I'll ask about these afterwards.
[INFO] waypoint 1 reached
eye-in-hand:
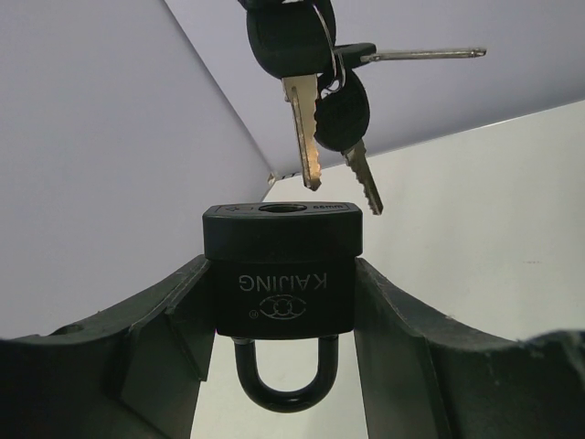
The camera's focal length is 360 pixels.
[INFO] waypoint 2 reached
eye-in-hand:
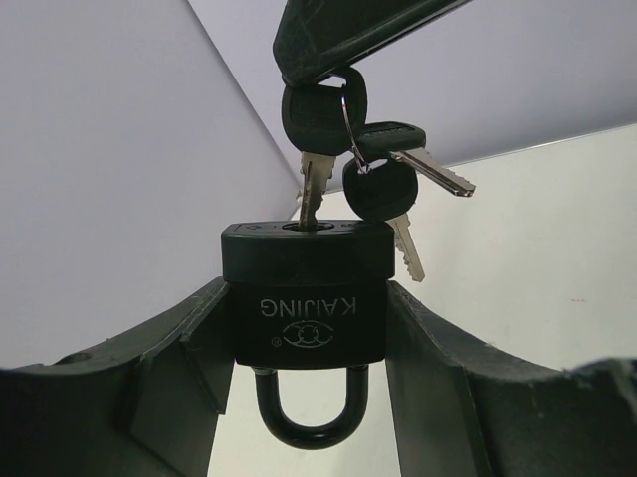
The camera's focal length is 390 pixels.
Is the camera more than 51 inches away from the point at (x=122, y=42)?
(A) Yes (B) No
(B) No
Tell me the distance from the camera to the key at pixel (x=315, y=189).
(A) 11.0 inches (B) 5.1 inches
(B) 5.1 inches
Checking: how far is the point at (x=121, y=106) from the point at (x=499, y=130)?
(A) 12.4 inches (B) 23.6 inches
(B) 23.6 inches
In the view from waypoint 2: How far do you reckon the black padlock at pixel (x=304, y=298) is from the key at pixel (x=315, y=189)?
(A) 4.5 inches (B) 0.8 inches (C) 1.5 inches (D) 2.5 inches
(C) 1.5 inches
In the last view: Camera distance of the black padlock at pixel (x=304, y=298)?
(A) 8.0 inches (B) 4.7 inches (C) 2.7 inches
(B) 4.7 inches
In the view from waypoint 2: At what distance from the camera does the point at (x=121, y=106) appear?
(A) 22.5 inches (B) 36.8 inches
(A) 22.5 inches
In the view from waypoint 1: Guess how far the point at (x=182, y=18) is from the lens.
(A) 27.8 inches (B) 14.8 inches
(A) 27.8 inches
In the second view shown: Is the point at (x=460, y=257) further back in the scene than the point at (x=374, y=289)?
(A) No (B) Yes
(B) Yes
